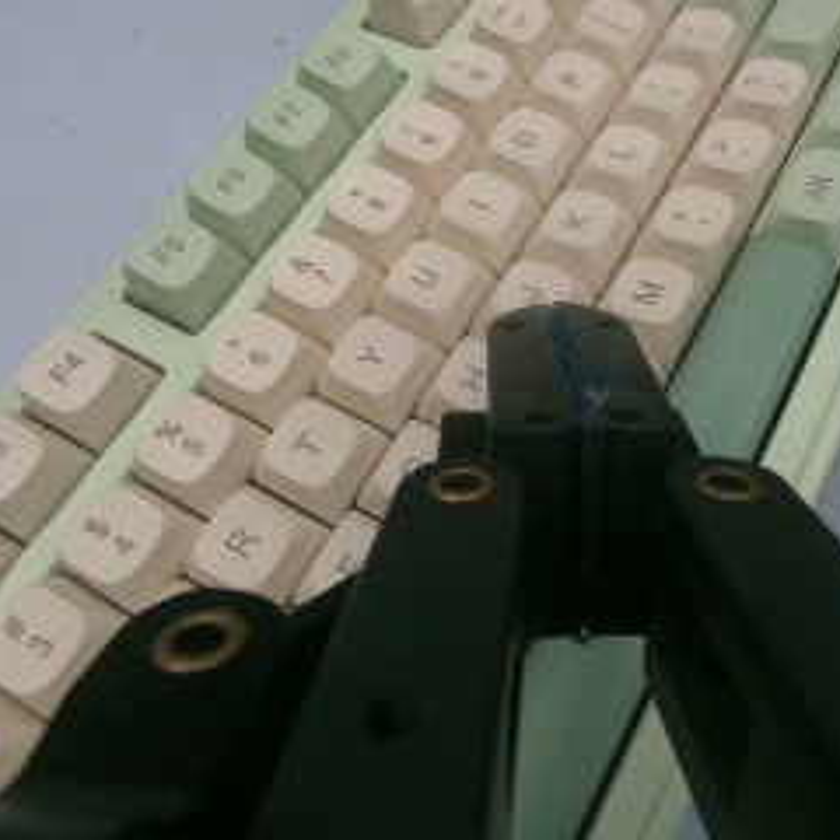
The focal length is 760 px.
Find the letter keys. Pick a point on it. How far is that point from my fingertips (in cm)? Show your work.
Where the fingertips would meet: pixel (545, 388), depth ~ 10.8 cm
Letter keys: pixel (439, 288), depth ~ 13.9 cm
Forward = object depth - fingertip depth = 13.9 - 10.8 = 3.1 cm
Right of the fingertips ~ -1.8 cm
Down from the fingertips ~ -2.0 cm
Straight-line distance = sqrt(forward**2 + right**2 + down**2) = sqrt(3.1**2 + (-1.8)**2 + (-2.0)**2) = 4.1 cm
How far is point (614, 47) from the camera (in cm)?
16.3
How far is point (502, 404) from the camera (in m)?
0.09
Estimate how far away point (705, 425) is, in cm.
12.3
